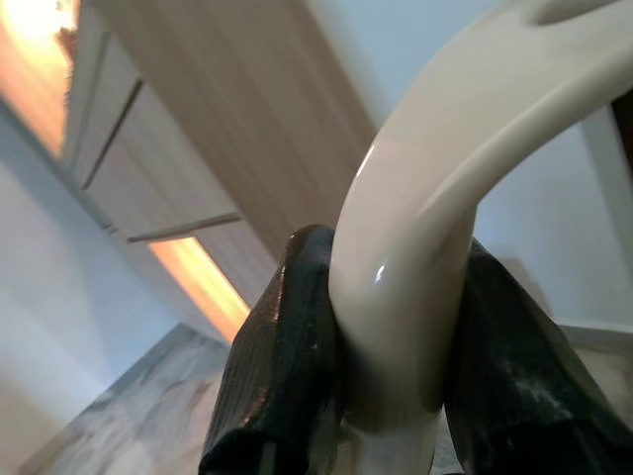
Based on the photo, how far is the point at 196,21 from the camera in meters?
0.780

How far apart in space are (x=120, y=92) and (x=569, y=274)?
41.87 inches

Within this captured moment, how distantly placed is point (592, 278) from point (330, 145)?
2.113 feet

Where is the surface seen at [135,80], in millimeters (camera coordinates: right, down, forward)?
(-357, -297, 793)

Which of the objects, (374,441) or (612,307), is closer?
(374,441)

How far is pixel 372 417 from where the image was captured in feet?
0.226

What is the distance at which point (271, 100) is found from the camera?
0.835 meters

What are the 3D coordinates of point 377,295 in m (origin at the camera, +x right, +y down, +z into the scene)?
(0.009, 0.009, 0.058)

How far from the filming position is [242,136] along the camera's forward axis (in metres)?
0.807

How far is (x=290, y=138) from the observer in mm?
856

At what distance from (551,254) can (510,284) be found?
973mm

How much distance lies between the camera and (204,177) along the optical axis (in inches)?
32.03

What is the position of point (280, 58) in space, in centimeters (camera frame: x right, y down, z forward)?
(-7.3, -36.0, 83.9)

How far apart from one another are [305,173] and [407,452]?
817 mm

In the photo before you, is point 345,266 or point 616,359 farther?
point 616,359

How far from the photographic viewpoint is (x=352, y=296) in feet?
0.199

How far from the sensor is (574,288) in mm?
918

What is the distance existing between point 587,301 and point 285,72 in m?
0.850

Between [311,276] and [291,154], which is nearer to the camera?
[311,276]

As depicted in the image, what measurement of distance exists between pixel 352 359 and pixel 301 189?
815 millimetres

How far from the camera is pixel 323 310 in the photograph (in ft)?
0.202
